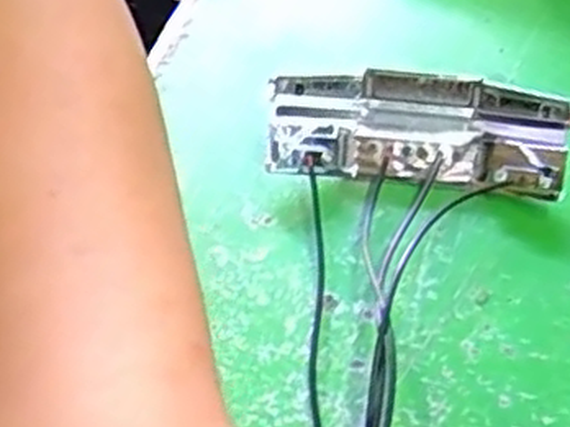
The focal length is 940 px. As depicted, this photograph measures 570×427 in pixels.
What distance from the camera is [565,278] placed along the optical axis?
0.284m

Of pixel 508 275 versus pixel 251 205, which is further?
pixel 251 205

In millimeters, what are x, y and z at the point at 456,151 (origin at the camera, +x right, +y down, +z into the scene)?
(56, -20, 308)

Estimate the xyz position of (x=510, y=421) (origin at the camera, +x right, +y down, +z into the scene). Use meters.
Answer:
(0.060, 0.056, 0.252)

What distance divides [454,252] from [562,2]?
0.153 metres

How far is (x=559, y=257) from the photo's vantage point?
0.290 m

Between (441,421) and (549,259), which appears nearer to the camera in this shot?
(441,421)

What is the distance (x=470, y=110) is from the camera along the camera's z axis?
0.316m

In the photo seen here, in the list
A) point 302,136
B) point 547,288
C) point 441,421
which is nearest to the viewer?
point 441,421

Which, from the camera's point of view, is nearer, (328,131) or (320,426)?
(320,426)

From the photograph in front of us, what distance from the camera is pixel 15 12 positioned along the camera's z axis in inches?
8.82

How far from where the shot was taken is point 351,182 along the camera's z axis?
0.313 meters

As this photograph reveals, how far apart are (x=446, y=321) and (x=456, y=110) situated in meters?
0.081

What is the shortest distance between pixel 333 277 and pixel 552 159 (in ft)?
0.259

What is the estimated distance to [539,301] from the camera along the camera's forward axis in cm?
27.9

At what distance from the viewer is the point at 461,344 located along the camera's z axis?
0.268 m

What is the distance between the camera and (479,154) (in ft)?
1.008

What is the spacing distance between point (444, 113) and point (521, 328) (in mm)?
83

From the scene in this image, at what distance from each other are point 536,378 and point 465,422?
0.084 feet

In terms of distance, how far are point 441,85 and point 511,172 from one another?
44mm

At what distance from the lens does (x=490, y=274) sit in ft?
0.936

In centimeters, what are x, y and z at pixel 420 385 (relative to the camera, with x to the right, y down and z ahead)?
(3.7, 4.8, 26.0)

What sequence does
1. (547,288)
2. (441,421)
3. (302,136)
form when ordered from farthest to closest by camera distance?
1. (302,136)
2. (547,288)
3. (441,421)
